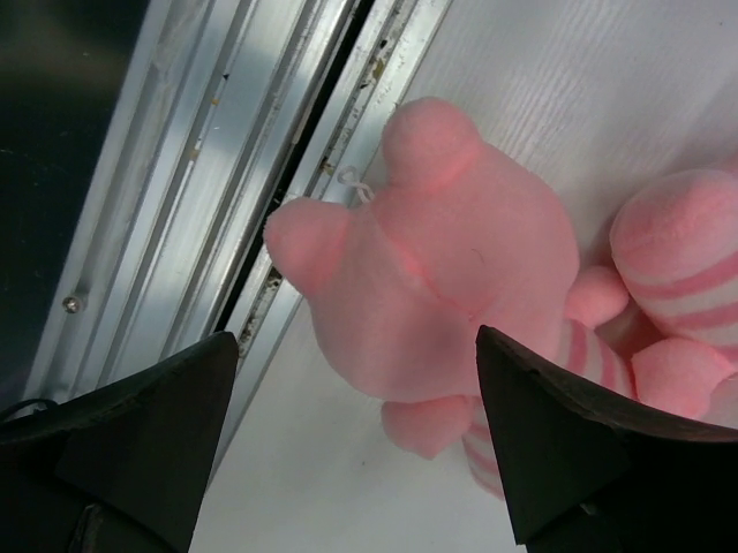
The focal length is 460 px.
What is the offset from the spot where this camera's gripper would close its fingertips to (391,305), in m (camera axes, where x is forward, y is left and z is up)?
(0.017, -0.013, 0.010)

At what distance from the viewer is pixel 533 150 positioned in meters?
0.222

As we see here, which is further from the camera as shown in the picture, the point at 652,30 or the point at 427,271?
the point at 652,30

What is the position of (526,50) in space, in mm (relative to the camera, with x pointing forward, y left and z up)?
(211, -72, 107)

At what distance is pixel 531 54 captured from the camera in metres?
0.211

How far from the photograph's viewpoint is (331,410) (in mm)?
269

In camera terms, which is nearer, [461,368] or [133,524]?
[133,524]

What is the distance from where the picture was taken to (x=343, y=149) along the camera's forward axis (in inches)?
9.09

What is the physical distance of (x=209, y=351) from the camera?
4.85 inches

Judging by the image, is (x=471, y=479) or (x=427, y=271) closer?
(x=427, y=271)

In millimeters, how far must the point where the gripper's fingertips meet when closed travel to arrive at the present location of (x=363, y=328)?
24

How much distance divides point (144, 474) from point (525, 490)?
3.19 inches

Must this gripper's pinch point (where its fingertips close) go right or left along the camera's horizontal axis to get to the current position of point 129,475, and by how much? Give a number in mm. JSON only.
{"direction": "left", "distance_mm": 39}

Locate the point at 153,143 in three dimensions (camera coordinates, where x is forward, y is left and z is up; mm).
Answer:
(238, 115, 72)

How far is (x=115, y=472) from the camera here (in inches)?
3.10

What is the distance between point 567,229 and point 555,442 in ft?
0.379

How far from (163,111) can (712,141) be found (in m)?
0.270

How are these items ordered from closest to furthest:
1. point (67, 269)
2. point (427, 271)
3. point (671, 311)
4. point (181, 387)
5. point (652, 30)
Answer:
point (181, 387), point (427, 271), point (671, 311), point (652, 30), point (67, 269)

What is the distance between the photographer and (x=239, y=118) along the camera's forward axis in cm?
23.1

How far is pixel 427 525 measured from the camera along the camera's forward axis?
0.284 m

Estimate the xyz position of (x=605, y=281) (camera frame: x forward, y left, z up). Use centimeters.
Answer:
(20.6, -10.7, -0.1)

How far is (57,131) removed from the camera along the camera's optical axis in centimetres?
24.1

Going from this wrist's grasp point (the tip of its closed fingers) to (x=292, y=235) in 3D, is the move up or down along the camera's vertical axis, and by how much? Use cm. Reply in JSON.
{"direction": "up", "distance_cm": 3.6}

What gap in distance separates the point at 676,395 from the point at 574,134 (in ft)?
0.410

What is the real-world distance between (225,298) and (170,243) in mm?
43

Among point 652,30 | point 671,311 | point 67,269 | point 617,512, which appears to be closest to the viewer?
point 617,512

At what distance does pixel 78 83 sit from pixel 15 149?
0.053 metres
